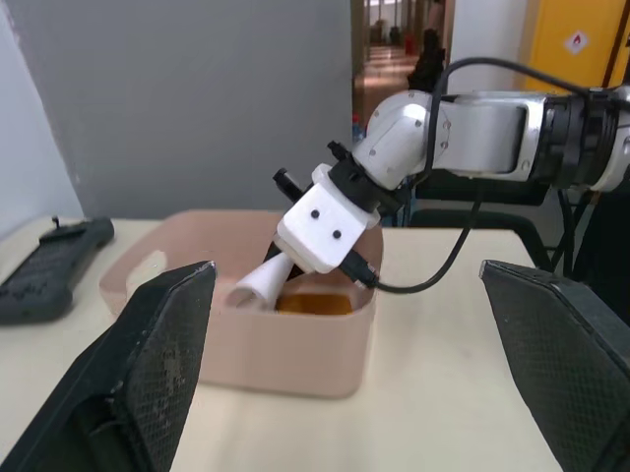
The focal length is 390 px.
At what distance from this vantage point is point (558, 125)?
0.256 m

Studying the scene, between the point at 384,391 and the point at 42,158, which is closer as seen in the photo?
the point at 384,391

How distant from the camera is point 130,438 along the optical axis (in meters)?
0.058

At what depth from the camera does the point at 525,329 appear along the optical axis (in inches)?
3.20

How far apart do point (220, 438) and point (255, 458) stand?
0.112ft

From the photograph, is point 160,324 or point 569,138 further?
point 569,138

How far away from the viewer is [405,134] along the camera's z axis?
0.269 meters

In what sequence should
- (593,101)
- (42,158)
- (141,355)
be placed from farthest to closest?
(42,158) > (593,101) > (141,355)

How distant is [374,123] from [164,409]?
0.830ft

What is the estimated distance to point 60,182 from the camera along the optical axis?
717mm

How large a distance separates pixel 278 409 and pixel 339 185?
0.615 ft

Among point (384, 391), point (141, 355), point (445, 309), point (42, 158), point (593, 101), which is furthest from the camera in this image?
point (42, 158)

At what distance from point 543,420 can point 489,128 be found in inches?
9.05

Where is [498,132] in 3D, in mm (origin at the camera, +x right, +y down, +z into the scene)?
(125, -70, 263)

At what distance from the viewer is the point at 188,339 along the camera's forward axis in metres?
0.079

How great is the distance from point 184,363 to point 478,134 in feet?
0.829

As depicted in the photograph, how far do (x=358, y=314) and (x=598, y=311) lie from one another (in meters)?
0.213

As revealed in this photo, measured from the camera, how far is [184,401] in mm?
76

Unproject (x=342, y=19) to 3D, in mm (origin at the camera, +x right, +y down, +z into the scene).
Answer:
(39, -315, 563)

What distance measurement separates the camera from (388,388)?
32.4 cm

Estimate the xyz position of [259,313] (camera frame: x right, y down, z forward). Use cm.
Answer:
(-4.1, 5.7, 28.1)

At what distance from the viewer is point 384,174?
0.917 ft

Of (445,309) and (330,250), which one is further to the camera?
(445,309)
